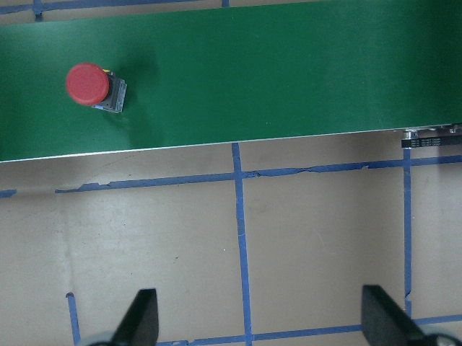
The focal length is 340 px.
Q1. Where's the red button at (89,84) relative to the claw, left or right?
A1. left

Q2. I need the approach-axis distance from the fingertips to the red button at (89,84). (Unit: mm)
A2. 166mm more.

